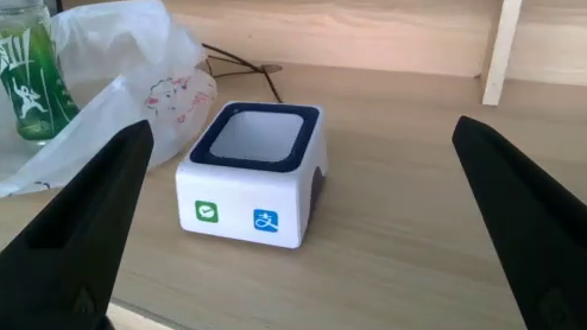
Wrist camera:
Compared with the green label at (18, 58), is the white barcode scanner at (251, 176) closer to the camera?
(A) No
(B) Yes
B
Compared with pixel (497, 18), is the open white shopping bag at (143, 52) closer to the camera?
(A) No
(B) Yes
A
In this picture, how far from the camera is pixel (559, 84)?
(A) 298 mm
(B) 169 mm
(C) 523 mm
C
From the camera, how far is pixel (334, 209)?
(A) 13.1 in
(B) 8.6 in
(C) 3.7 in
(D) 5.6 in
A
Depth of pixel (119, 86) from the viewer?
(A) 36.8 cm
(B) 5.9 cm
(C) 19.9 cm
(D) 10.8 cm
A
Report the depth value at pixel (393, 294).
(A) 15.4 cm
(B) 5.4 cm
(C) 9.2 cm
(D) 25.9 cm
D
